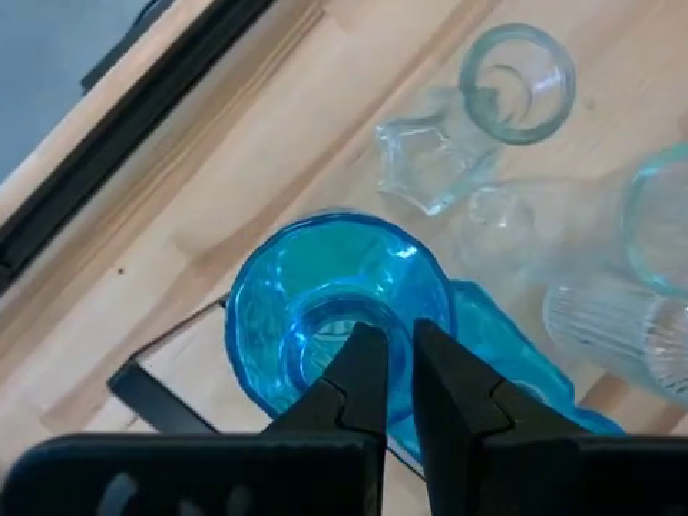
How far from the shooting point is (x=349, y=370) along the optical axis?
0.253 ft

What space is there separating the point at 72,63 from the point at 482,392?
4.301 feet

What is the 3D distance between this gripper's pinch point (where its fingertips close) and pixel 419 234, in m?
0.17

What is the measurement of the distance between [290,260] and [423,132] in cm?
18.1

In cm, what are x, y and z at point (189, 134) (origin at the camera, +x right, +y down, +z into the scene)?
(-9.8, -7.9, 29.9)

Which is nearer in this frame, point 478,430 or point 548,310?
point 478,430

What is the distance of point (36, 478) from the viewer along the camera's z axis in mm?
35

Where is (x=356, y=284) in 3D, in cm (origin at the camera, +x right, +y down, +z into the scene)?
(0.3, 0.6, 11.2)

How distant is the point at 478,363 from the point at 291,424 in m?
0.04

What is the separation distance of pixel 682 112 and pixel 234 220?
28.6 centimetres

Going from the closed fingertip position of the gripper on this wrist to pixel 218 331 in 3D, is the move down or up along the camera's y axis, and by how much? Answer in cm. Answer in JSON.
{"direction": "down", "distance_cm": 2.8}

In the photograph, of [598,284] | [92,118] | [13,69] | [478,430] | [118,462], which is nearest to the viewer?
[118,462]

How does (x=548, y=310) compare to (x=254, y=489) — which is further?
(x=548, y=310)

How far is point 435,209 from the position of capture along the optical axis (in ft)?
0.88

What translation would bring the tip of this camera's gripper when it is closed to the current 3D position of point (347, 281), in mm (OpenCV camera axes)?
(-13, -14, 4)

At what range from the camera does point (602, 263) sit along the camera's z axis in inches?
10.73

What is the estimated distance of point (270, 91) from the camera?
30.1 cm

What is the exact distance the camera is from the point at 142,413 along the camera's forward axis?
0.30 m

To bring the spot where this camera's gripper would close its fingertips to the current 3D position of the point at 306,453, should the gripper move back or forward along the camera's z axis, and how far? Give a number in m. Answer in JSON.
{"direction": "back", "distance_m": 0.074}

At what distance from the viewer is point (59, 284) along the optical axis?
29.8 cm

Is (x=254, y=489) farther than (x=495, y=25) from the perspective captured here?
No

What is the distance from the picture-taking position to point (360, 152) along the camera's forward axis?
301mm

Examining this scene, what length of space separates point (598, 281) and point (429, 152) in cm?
12.4

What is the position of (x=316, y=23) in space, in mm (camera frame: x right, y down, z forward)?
(-18, -151, 301)

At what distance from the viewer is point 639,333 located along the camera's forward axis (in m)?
0.19

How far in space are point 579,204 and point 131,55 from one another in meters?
0.29

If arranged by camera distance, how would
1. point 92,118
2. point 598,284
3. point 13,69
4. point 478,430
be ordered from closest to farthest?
point 478,430 < point 598,284 < point 92,118 < point 13,69
